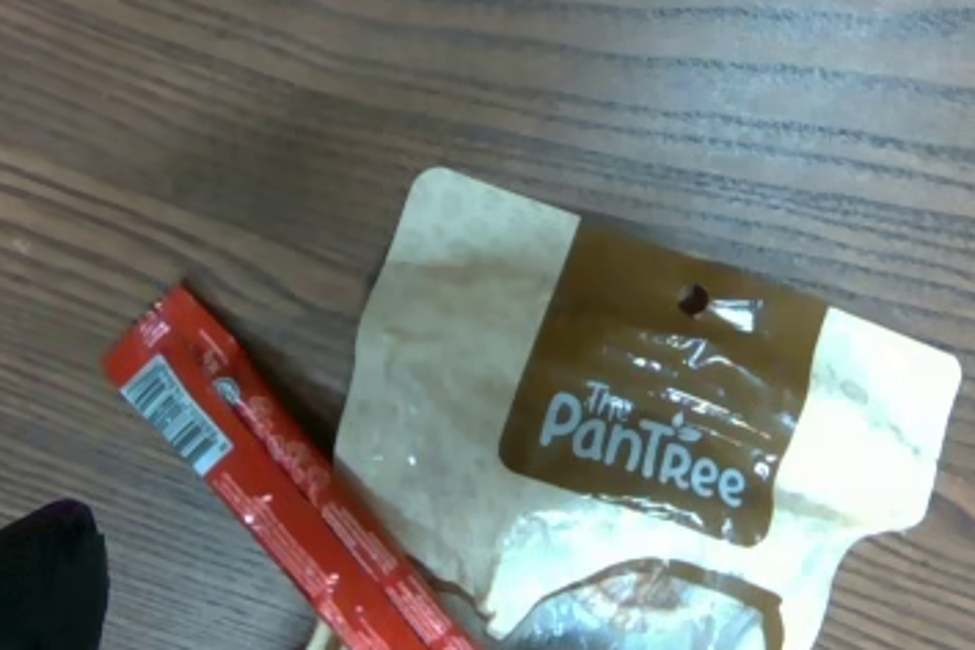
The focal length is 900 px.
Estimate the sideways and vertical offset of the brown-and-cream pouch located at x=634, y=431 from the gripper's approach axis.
right: 18 millimetres, down: 67 millimetres
